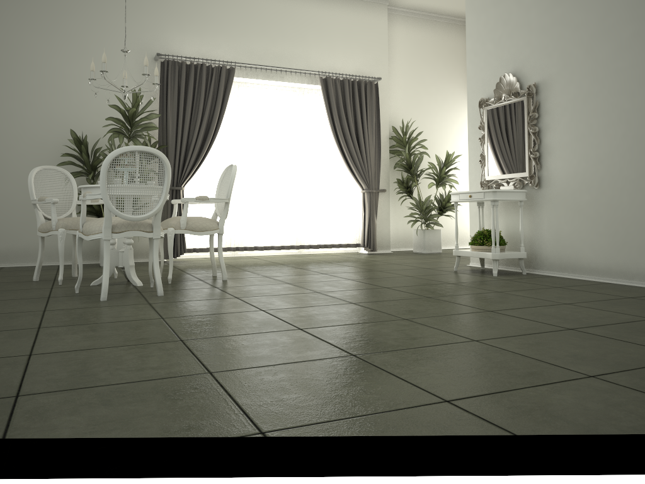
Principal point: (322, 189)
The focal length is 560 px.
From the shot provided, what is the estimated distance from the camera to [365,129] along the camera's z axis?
822 cm

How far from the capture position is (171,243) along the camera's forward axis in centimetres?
472

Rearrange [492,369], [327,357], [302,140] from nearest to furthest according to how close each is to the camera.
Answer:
[492,369], [327,357], [302,140]

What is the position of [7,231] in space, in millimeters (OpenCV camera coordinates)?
(-3693, 494, 6514)

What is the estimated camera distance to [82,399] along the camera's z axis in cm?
172

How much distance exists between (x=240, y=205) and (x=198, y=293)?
3.55 meters

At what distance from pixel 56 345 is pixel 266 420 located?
1.38 meters

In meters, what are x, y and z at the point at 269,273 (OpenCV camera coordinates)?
(-0.53, 0.84, 5.56)

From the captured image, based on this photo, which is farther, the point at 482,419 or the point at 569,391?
the point at 569,391

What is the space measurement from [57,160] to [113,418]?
19.4ft

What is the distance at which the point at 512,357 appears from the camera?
220cm

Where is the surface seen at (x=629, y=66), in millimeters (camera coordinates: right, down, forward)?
(2477, -991, 4486)

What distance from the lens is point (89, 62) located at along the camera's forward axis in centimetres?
697

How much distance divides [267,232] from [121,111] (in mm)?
2584

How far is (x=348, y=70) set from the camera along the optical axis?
8448 millimetres

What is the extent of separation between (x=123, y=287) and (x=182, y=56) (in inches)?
155

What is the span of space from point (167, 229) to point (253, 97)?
344 cm

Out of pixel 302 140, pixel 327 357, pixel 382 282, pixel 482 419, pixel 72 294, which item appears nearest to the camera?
pixel 482 419

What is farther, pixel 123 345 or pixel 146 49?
pixel 146 49

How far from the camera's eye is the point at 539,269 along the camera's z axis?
5324 mm

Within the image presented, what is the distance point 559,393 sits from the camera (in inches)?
69.1

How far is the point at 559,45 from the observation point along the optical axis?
202 inches
